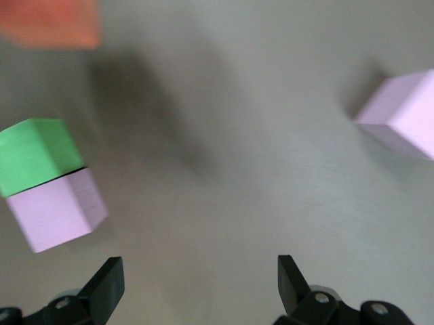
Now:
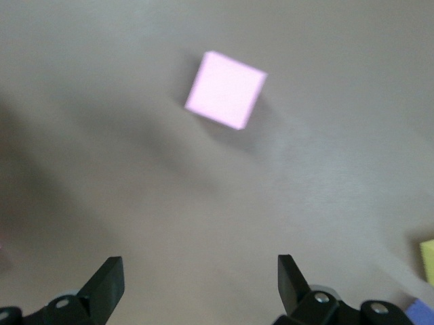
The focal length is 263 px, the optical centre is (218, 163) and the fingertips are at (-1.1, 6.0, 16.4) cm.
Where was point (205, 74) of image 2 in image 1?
[424, 95]
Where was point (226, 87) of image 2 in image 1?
out of view
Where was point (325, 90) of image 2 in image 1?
out of view
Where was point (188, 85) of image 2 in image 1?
[364, 94]
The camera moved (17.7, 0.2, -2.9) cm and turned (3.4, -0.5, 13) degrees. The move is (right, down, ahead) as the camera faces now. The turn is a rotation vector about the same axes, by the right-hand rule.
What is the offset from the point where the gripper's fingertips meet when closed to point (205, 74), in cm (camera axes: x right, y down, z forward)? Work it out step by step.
Same point in image 1: (424, 95)
Lens distortion: small
Without the rotation = (424, 95) rotated by (-3.4, 0.5, -13) degrees = (405, 67)
Disparity in x = 405 - 205 = 200 px
Pixels from centre = 405 - 218 = 187 px
Depth = (focal length * move right - pixels from centre * move ahead) / disparity = (263 * 17.7 - 187 * (-2.9)) / 200 = (4655.1 - (-542.3)) / 200 = 5197.4 / 200 = 26.0 cm
Right of the camera = (x - centre x) * depth / focal length = (205 - 218) * 26.0 / 263 = -1.3 cm
Down from the camera = (y - centre y) * depth / focal length = (74 - 163) * 26.0 / 263 = -8.8 cm
From the fingertips = (right, down, depth) - fingertips = (-1.3, -8.8, 26.0) - (-1.1, 6.0, 16.4) = (-0.2, -14.8, 9.6) cm
Between the fingers? no
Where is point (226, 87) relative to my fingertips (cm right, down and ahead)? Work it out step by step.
Same point in image 1: out of view, so can't triangulate
Depth by eye: about 25.9 cm
Right of the camera = (x - centre x) * depth / focal length = (226 - 218) * 25.9 / 263 = 0.8 cm
Down from the camera = (y - centre y) * depth / focal length = (87 - 163) * 25.9 / 263 = -7.5 cm
From the fingertips = (right, down, depth) - fingertips = (0.8, -7.5, 25.9) - (-1.1, 6.0, 16.4) = (1.9, -13.5, 9.5) cm
Between the fingers? no
